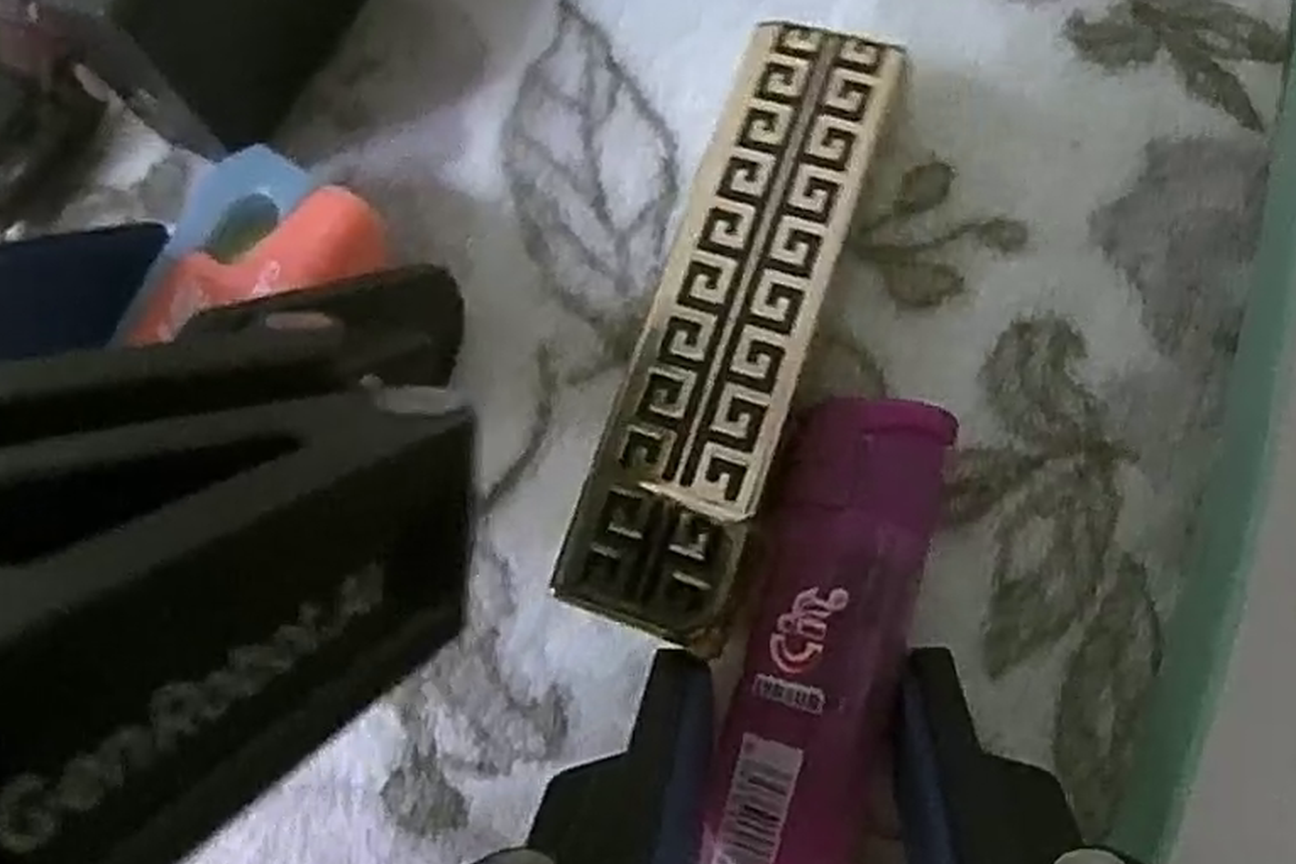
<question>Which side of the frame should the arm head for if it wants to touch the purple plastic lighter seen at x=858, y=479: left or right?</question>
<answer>right</answer>
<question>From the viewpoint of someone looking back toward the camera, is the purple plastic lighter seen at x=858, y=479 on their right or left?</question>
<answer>left</answer>
